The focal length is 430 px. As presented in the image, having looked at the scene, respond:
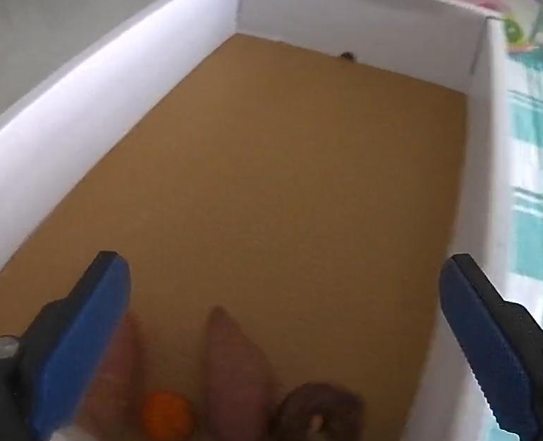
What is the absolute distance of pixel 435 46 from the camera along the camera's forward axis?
15.89 inches

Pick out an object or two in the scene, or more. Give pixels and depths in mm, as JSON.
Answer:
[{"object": "brown fruit", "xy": [320, 420], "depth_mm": 200}]

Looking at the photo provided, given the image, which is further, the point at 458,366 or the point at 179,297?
the point at 179,297

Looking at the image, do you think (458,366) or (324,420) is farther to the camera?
(324,420)

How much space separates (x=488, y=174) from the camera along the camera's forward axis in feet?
0.751

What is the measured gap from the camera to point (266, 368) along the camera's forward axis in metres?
0.238

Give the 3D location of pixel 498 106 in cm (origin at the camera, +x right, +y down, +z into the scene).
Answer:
(15.6, -7.2, 26.1)

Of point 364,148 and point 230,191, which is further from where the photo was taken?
point 364,148

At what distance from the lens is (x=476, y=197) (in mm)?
256

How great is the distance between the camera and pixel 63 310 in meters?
0.085

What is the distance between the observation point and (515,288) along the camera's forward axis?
290 millimetres

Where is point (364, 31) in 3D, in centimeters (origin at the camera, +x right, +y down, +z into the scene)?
(10.0, -20.0, 42.5)

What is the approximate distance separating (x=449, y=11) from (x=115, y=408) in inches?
17.13

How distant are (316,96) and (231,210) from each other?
6.36 inches

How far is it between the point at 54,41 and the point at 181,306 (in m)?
1.702

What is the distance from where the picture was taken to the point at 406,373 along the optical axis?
25.0cm

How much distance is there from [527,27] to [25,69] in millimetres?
1633

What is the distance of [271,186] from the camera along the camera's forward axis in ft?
1.111
